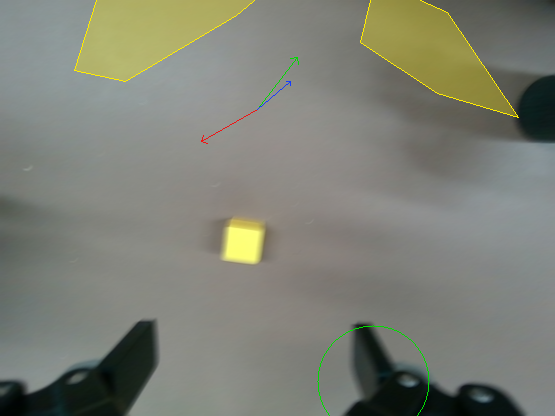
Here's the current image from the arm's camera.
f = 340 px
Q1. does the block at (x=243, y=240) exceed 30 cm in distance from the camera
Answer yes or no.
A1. yes

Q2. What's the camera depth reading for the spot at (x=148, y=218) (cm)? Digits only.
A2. 49.8

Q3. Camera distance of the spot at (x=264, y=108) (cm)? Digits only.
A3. 47.1

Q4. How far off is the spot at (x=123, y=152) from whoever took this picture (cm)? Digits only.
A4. 47.4

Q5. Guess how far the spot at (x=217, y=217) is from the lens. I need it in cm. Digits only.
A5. 50.3

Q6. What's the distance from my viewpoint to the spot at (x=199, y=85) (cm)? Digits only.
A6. 46.0

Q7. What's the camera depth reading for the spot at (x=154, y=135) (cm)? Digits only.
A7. 47.1

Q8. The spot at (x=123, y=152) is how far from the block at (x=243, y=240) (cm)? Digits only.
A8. 21.1

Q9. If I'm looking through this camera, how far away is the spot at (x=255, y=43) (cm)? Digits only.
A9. 45.1

